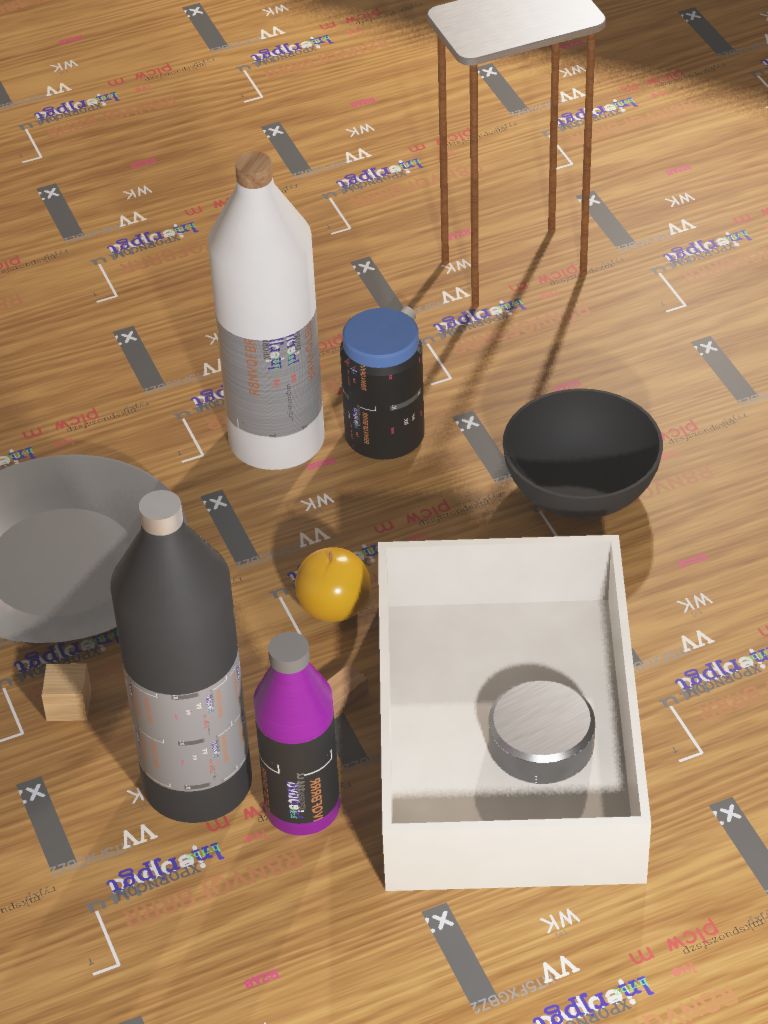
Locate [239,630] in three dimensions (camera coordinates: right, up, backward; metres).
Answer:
(-0.122, -0.100, -2.067)

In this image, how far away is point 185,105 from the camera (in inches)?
102.38

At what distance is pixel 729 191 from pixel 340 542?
2.029 ft

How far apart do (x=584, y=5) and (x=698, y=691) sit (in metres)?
0.637

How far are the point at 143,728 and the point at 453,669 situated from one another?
0.962ft

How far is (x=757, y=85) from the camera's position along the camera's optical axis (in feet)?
8.509

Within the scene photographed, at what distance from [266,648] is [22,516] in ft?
0.893

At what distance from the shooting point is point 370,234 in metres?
2.437

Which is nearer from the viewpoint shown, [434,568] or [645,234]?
[434,568]

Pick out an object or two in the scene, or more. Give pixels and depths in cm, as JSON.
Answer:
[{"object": "plate", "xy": [65, 543], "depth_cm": 214.0}]

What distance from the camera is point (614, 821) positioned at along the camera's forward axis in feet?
5.968

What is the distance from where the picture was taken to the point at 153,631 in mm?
1766

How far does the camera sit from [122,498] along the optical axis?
2.167 m

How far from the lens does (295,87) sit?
2.617 m

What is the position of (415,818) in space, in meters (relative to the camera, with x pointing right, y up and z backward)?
(0.025, -0.241, -1.917)

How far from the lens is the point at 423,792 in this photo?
1.935 meters

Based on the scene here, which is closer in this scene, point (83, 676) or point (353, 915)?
point (353, 915)

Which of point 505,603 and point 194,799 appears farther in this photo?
point 505,603
